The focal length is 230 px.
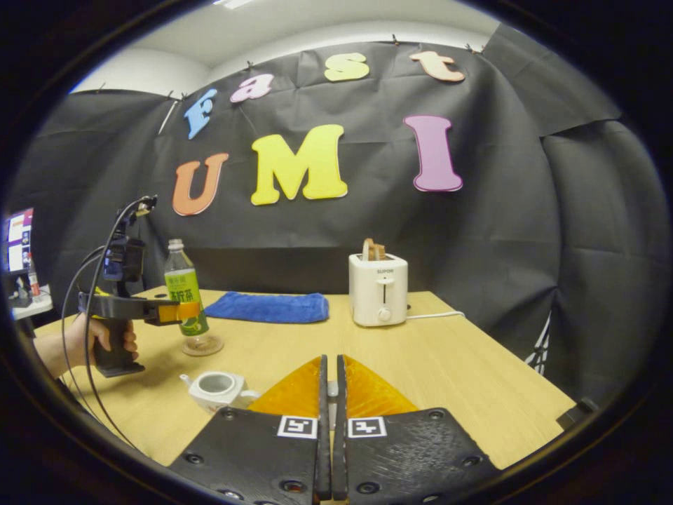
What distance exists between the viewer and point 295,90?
732 millimetres

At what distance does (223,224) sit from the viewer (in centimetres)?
78.1

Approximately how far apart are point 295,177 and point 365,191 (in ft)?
0.83

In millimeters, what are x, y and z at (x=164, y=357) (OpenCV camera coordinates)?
(-327, 222, 281)

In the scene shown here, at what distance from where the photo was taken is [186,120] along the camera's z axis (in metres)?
0.84

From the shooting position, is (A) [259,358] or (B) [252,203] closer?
(A) [259,358]

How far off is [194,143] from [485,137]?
4.169 feet

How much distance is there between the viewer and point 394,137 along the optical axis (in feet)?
2.09

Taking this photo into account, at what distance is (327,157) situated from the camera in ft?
2.32

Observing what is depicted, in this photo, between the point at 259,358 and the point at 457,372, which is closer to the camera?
the point at 457,372

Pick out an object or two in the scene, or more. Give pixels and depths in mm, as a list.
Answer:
- wooden table [460, 372]: 258 mm
- white toaster [378, 300]: 475 mm
- coaster [202, 346]: 348 mm
- white teapot [216, 386]: 185 mm
- blue cloth [267, 307]: 581 mm
- bottle [185, 298]: 301 mm

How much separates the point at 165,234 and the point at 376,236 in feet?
3.11

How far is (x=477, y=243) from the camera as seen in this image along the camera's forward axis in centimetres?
61.0

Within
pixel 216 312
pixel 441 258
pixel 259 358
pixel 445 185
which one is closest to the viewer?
pixel 259 358

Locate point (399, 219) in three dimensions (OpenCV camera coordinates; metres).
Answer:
(0.195, -0.116, 0.670)

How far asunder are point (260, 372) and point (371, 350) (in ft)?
0.67

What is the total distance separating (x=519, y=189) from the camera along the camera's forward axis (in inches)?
20.41

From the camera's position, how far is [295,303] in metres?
0.61
